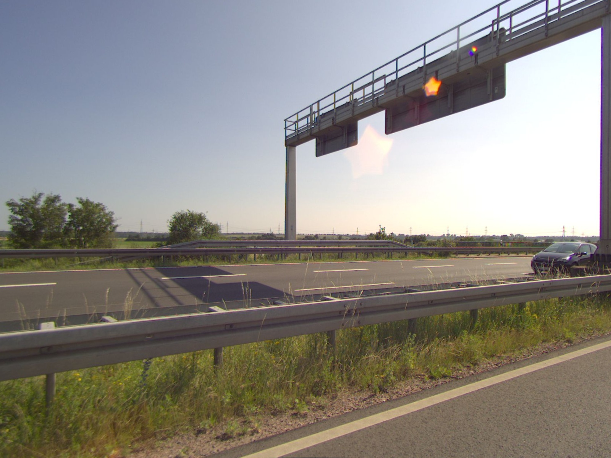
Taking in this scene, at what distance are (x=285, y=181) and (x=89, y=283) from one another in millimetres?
12370

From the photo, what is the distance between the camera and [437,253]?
26102mm

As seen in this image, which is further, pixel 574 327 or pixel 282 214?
pixel 282 214

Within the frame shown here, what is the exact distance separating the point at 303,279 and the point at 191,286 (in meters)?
3.81

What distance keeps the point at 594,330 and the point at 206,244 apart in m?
15.4

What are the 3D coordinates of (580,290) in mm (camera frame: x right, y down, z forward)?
(5025, 1083, 6778)

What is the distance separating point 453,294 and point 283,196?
1724 centimetres

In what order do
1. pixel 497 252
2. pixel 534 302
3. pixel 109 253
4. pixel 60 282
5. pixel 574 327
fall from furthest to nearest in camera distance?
pixel 497 252, pixel 109 253, pixel 60 282, pixel 534 302, pixel 574 327

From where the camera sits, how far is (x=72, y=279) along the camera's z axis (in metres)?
11.5

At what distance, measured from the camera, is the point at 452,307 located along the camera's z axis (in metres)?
4.90

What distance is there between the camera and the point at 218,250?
18.1m

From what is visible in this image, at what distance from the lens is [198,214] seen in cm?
2198

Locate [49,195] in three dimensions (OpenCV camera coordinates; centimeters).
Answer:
(-1416, -177, 2102)

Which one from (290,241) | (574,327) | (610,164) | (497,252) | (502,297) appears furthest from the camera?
(497,252)

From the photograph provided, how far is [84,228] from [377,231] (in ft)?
73.1

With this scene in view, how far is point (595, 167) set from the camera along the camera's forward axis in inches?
344

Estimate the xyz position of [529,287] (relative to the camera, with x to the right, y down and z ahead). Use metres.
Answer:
(3.57, 0.90, 5.94)

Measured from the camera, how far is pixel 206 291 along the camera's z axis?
10042mm

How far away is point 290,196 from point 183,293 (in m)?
12.5

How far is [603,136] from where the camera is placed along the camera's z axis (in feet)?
28.5

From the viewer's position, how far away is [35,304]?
8010 mm

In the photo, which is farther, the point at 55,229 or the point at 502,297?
the point at 55,229

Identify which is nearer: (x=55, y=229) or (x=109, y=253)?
(x=109, y=253)
